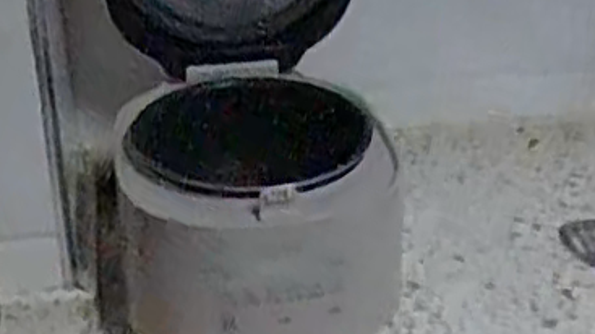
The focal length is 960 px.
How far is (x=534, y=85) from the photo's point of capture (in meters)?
1.329

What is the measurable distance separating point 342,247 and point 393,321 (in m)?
0.126

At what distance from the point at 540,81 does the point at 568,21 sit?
0.520 ft

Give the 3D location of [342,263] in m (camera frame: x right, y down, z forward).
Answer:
(0.036, 0.077, 0.770)

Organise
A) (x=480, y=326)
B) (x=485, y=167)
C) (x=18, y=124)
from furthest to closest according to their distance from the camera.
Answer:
(x=485, y=167)
(x=480, y=326)
(x=18, y=124)

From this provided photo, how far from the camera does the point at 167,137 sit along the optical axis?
902mm

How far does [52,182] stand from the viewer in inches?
30.64

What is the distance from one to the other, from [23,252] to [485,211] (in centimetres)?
47.7

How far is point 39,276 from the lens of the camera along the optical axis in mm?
802

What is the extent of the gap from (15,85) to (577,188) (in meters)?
0.622

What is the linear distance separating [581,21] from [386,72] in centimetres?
25.1

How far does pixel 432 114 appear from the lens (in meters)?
1.394

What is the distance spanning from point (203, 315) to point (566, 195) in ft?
1.581

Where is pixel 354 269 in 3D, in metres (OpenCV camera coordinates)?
(0.046, 0.083, 0.780)

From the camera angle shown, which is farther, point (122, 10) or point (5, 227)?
point (122, 10)

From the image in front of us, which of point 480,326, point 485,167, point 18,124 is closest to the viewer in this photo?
point 18,124

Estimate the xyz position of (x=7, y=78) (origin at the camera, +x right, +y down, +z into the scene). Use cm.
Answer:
(-22.1, -6.7, 71.8)

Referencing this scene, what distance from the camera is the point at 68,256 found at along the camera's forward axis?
0.809 metres

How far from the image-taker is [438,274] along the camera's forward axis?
0.925 metres

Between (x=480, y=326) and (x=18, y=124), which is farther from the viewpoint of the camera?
(x=480, y=326)

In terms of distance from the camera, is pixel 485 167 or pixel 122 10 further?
pixel 485 167

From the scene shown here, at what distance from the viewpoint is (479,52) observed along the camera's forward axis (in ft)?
4.038

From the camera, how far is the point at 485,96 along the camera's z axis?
54.23 inches
